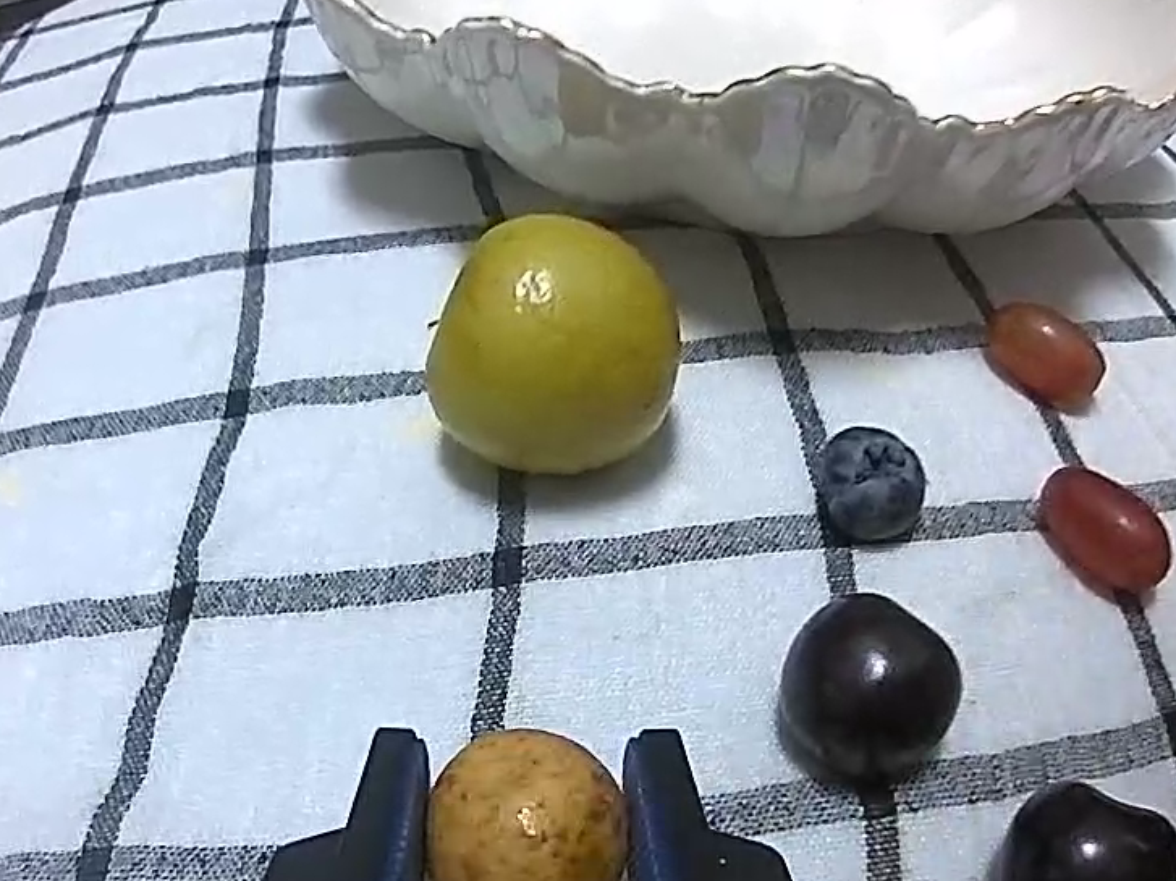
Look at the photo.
What's the range from the camera to the green fruit located at (557, 337) (cm)?
16 cm
When you look at this picture and think about how far things are from the camera, which would you say is nearer, the white bowl located at (746, 29) or the checked cloth?
the checked cloth
Looking at the green fruit located at (557, 337), how wide is it (cm)?
4 cm
Estimate how far from the lens the small speckled tan round fruit located at (521, 810) is. Measure in cm.
11 cm
